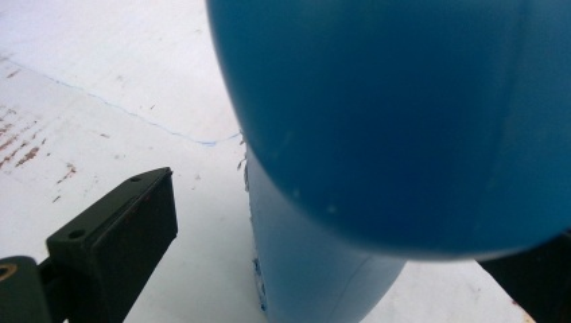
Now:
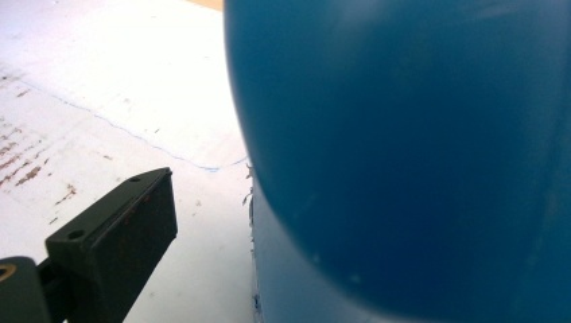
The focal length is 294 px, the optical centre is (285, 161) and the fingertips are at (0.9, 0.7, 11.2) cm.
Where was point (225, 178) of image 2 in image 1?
[222, 151]
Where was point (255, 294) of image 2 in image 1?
[254, 257]
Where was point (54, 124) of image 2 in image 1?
[48, 104]
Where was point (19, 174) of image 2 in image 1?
[18, 155]
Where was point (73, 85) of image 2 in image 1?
[63, 63]
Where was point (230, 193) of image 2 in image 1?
[229, 166]
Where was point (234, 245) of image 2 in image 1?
[235, 216]
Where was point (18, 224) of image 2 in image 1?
[22, 203]
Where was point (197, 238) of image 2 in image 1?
[198, 211]
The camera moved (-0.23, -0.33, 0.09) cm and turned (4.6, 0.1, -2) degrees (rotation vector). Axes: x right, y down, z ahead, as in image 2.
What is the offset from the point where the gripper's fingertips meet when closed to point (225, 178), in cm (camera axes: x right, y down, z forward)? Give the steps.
Same point in image 1: (222, 151)
Lens distortion: small
With the camera's turn undone = (222, 151) rotated by (-4.6, -0.1, 2) degrees = (221, 172)
Shift in y = 172 - 178 = -6 px, too small to triangulate
Depth ≈ 20.6 cm
Right of the camera = (x - centre x) · depth / focal length = (225 - 285) · 20.6 / 294 = -4.2 cm
Down from the camera = (y - centre y) · depth / focal length = (178 - 161) · 20.6 / 294 = 1.2 cm
From the fingertips = (right, down, depth) - fingertips = (-4.2, 1.2, 20.6) - (0.9, 0.7, 11.2) = (-5.1, 0.5, 9.4) cm
If I closed now, would that point be between the fingertips? no
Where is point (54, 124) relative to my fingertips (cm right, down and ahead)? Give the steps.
Same point in image 1: (48, 104)
Lens distortion: small
With the camera's turn undone = (48, 104) rotated by (-4.6, -0.1, 2) degrees = (52, 120)
Shift in y = 120 - 124 = -4 px, too small to triangulate
Depth ≈ 22.6 cm
Right of the camera ≈ -17.9 cm
Down from the camera ≈ -2.9 cm
From the fingertips = (right, down, depth) - fingertips = (-17.9, -2.9, 22.6) - (0.9, 0.7, 11.2) = (-18.8, -3.6, 11.4) cm
If I closed now, would that point be between the fingertips? no
